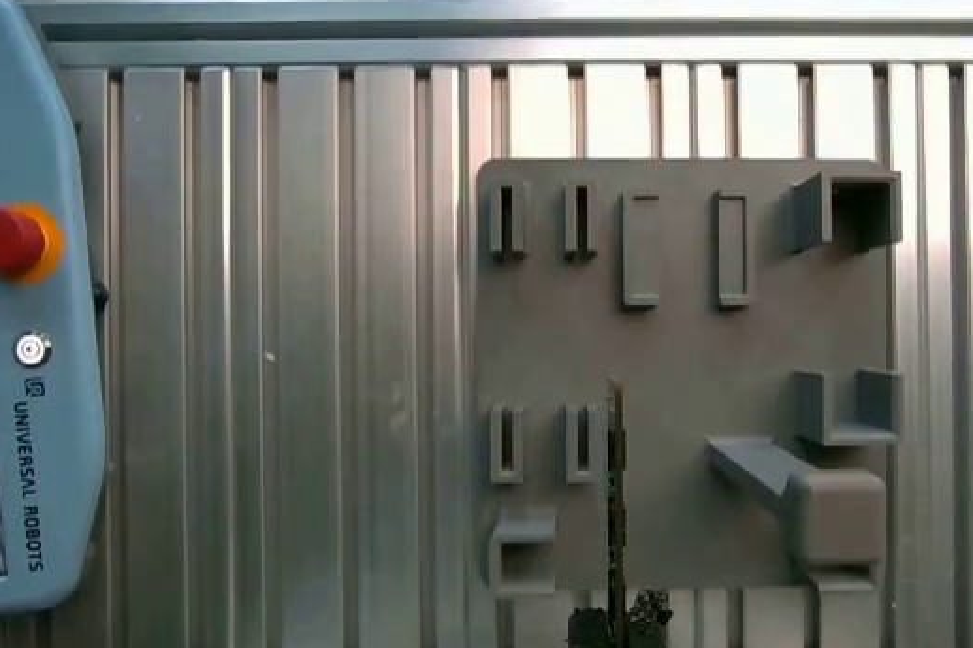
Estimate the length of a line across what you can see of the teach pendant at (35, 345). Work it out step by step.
True size: about 27.0 cm
Opposite edges: (35, 36), (35, 609)
Size in pixels = 609 - 36 = 573 px
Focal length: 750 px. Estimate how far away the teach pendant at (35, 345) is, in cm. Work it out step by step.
Distance = focal length * true size / size in pixels = 750 * 27.0 / 573 = 35.3 cm
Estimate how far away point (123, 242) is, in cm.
38.1
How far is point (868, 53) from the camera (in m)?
0.386
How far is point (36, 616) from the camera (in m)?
0.377
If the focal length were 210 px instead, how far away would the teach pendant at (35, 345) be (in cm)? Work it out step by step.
Distance = focal length * true size / size in pixels = 210 * 27.0 / 573 = 9.9 cm
